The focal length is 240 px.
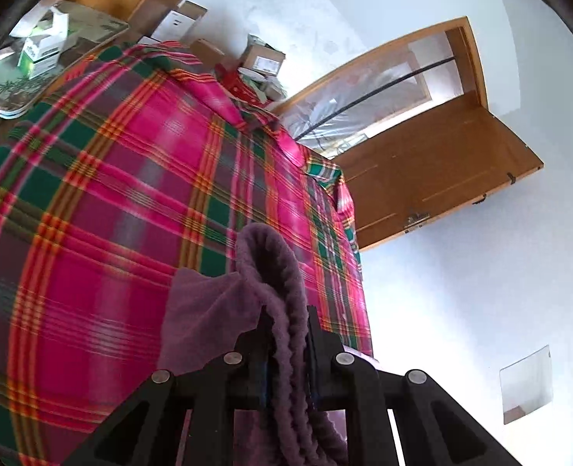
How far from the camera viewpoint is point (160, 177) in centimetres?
24.2

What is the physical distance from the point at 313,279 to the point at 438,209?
1.17 meters

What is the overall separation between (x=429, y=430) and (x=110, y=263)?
8.99 inches

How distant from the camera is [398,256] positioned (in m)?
1.55

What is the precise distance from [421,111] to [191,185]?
2.15 m

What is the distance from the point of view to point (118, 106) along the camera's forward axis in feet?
0.70

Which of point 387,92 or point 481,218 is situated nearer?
point 481,218

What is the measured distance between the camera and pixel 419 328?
4.135ft

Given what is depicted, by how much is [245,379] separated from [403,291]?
1.61 meters

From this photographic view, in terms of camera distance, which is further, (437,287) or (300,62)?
(437,287)

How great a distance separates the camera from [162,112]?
0.911ft

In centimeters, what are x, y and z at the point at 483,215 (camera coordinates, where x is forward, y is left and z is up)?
(121.4, -134.6, 14.7)

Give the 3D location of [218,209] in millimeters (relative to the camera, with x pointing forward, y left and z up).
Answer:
(304, 90, 32)

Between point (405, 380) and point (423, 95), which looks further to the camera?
point (423, 95)

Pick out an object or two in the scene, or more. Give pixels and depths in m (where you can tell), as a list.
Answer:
- wooden door (436,175): 1.302 m
- cluttered side table (41,55)
- bunched waistband (276,272)

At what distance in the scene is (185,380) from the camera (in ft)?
0.22

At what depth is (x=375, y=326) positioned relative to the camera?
145.7cm

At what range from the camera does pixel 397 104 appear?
1.65 metres
